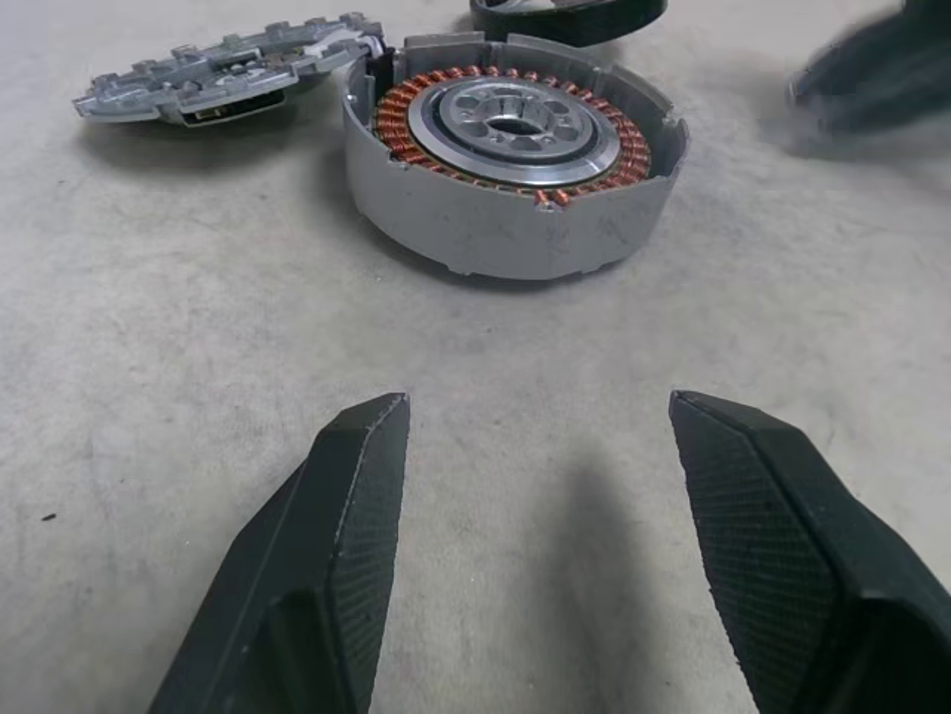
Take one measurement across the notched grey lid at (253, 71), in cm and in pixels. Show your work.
Physical size: about 7.0 cm
Edges: (81, 114), (382, 39)
Size in pixels = sqrt((382 - 81)^2 + (114 - 39)^2) = 310 px
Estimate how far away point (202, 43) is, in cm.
18.3
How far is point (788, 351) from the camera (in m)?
0.126
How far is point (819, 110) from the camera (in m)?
0.178
